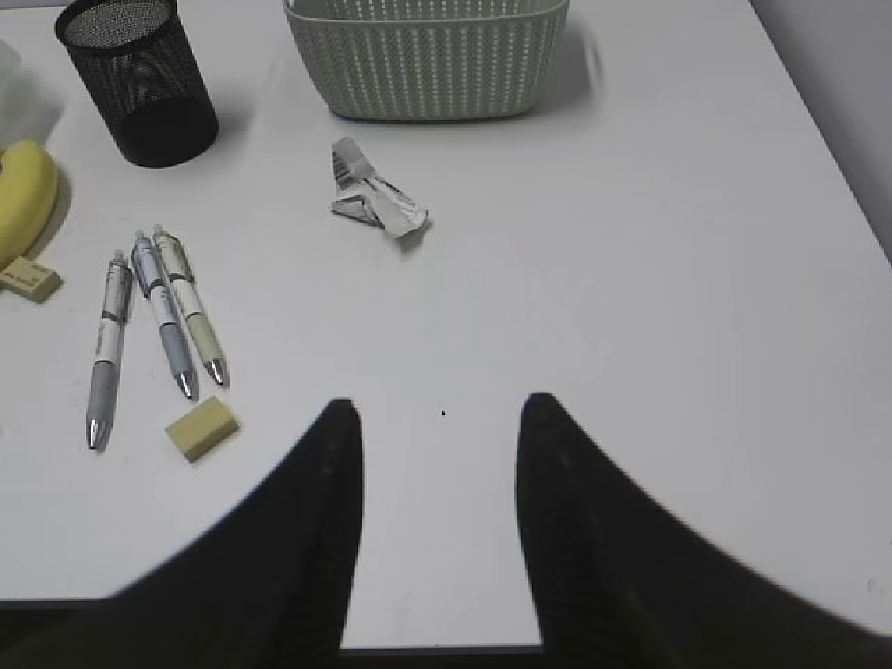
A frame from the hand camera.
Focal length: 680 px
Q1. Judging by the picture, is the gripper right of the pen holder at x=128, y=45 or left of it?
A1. right

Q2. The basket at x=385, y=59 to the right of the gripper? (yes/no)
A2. No.

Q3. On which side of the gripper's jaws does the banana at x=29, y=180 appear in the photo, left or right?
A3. left

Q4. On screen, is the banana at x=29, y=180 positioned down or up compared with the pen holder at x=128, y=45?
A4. down

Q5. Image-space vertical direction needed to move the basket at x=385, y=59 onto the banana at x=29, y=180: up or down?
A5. down

